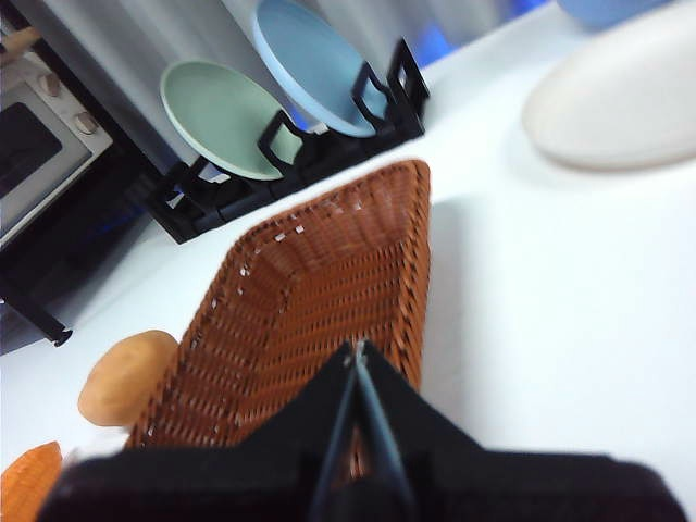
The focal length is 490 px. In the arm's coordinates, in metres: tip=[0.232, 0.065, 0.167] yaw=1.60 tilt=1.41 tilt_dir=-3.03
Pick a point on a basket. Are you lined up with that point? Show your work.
Basket: at (317, 273)
Spot straight below the gripper: below the image
Gap right in the image ≈ -0.100 m
Gap up in the image ≈ 0.277 m
Image right, in the arm's axes = (cos(yaw), sin(yaw)) = (cos(1.60), sin(1.60)) = (-0.029, 1.000)
Image up, in the arm's axes = (-sin(yaw), cos(yaw)) = (-1.000, -0.029)
Move = gap right · image right + gap up · image up = -0.100 · (-0.029, 1.000) + 0.277 · (-1.000, -0.029) = (-0.274, -0.108) m
New position = tip + move = (0.232, 0.065) + (-0.274, -0.108) = (-0.042, -0.043) m
Distance to move = √((-0.274)² + (-0.108)²) = 0.295 m
Lined up (within 0.02 m)? 0.295 ≥ 0.02, so no
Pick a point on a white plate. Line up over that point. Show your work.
White plate: at (620, 91)
Spot straight below the gripper: below the image
Gap right in the image ≈ 0.195 m
Gap up in the image ≈ 0.336 m
Image right, in the arm's axes = (cos(yaw), sin(yaw)) = (cos(1.60), sin(1.60)) = (-0.029, 1.000)
Image up, in the arm's axes = (-sin(yaw), cos(yaw)) = (-1.000, -0.029)
Move = gap right · image right + gap up · image up = 0.195 · (-0.029, 1.000) + 0.336 · (-1.000, -0.029) = (-0.342, 0.185) m
New position = tip + move = (0.232, 0.065) + (-0.342, 0.185) = (-0.110, 0.250) m
Distance to move = √((-0.342)² + 0.185²) = 0.389 m
Lined up already (within 0.02 m)? 0.389 ≥ 0.02, so no
